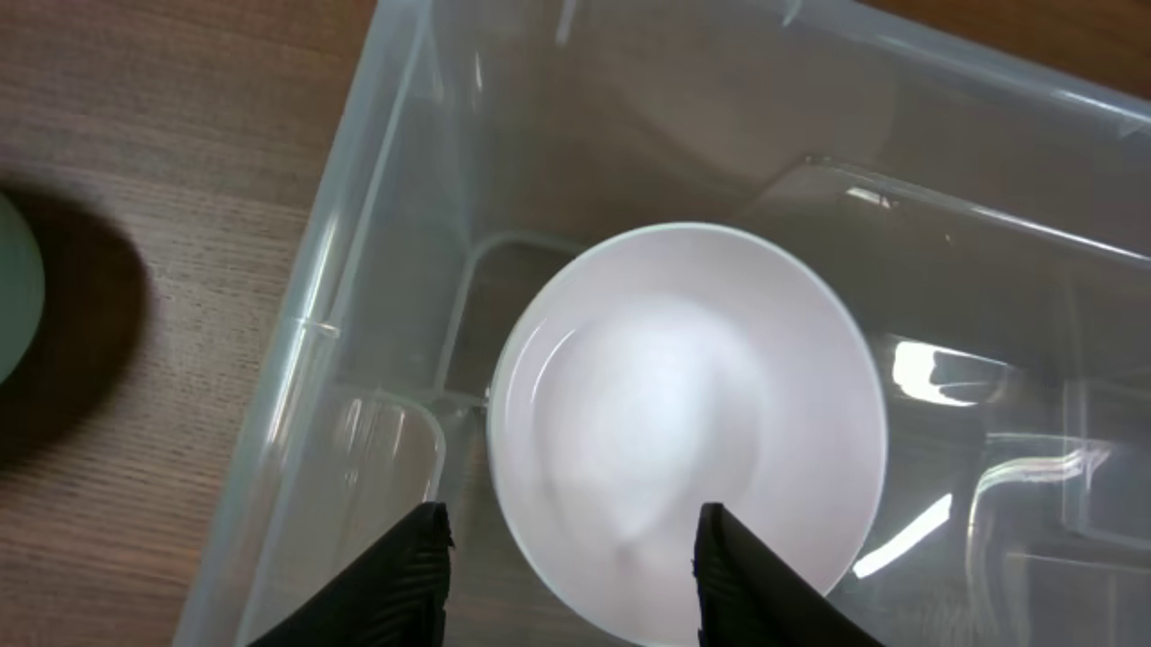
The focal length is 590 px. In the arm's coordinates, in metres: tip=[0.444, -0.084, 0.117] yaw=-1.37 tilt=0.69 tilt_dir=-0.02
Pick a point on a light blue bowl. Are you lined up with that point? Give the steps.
Light blue bowl: at (29, 268)
Going straight down, the gripper lands at: (529, 499)
Gap right in the picture ≈ -0.158 m
Gap up in the picture ≈ 0.069 m
Picture right, in the arm's axes = (cos(yaw), sin(yaw)) = (cos(-1.37), sin(-1.37)) = (0.199, -0.980)
Picture up, in the arm's axes = (-sin(yaw), cos(yaw)) = (0.980, 0.199)
Move = gap right × picture right + gap up × picture up = -0.158 × (0.199, -0.980) + 0.069 × (0.980, 0.199) = (0.036, 0.169) m
Goal = tip + move = (0.444, -0.084) + (0.036, 0.169) = (0.480, 0.085) m
Distance to move = √(0.036² + 0.169²) = 0.173 m
Lined up (within 0.02 m)? 0.173 ≥ 0.02, so no
